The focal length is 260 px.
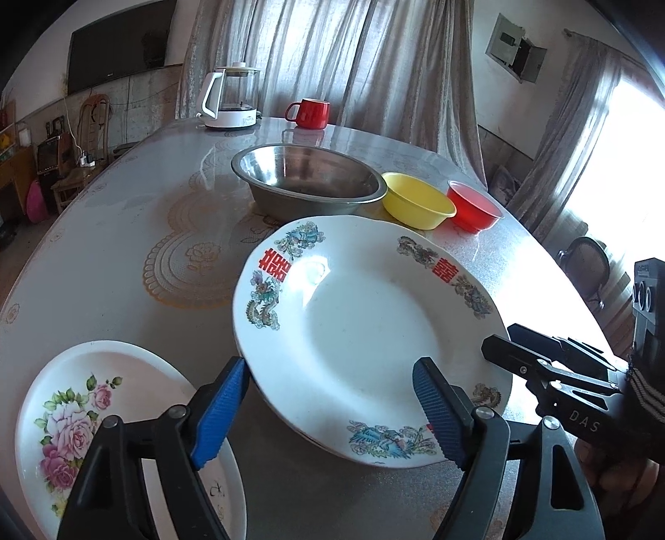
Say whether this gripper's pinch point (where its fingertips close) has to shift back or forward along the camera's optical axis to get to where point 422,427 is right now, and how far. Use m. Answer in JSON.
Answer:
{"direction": "back", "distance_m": 0.019}

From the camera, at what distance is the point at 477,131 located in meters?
1.452

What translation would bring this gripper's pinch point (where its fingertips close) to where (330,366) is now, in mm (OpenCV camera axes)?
(0, 11, 17)

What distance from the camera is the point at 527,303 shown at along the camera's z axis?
28.1cm

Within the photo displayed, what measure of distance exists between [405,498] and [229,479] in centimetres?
10.2

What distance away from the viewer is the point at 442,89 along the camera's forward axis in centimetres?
123.3

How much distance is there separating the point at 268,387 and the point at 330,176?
27.7cm

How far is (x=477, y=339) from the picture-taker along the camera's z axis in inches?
6.64

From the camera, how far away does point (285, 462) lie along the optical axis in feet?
0.376

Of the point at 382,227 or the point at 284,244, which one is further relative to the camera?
the point at 382,227

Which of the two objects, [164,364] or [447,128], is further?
[447,128]

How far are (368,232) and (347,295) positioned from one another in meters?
0.062

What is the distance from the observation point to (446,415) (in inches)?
2.98

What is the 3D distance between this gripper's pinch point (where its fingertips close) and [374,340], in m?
0.049

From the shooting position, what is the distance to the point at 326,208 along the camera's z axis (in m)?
0.218

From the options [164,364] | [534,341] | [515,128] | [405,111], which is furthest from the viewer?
[515,128]

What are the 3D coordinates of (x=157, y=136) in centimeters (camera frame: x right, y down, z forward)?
(-41.3, -36.9, 42.3)

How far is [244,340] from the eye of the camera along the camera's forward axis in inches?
4.56

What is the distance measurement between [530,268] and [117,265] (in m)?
0.596

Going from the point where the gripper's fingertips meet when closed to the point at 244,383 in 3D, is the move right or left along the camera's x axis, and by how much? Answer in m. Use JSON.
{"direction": "left", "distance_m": 0.038}

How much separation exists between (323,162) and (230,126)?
34.9 centimetres

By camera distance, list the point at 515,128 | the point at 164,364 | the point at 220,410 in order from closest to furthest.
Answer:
the point at 220,410 → the point at 164,364 → the point at 515,128

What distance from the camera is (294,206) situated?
21.9 cm

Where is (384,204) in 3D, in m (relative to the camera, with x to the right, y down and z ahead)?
(0.074, -0.115, 0.327)

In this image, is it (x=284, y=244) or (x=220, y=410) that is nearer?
(x=220, y=410)

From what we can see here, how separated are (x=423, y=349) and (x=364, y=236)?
0.340ft

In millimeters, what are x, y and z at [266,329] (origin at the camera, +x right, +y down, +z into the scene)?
(-33, 21, 129)
